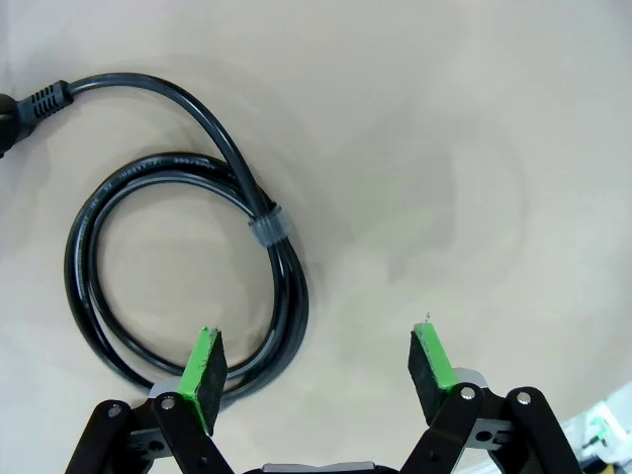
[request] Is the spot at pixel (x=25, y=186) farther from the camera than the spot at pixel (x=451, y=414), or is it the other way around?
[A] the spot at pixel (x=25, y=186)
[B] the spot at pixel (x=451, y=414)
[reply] [A] the spot at pixel (x=25, y=186)
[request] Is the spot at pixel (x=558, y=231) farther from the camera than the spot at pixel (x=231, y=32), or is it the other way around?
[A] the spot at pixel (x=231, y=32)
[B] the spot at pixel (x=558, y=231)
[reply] [B] the spot at pixel (x=558, y=231)
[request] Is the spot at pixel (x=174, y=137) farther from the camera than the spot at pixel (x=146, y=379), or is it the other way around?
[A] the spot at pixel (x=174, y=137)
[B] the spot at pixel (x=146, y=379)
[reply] [B] the spot at pixel (x=146, y=379)
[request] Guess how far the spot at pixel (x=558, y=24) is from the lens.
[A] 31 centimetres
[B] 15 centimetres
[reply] [B] 15 centimetres
